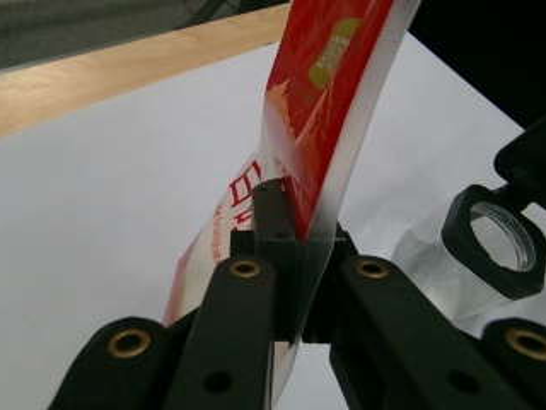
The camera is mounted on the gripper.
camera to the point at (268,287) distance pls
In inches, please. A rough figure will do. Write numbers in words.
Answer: three inches
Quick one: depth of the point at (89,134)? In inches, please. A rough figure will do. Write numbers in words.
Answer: twelve inches
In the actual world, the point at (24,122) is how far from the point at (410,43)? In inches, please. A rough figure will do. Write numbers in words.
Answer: twenty inches
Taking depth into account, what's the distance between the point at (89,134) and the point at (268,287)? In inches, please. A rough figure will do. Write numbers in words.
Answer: eleven inches
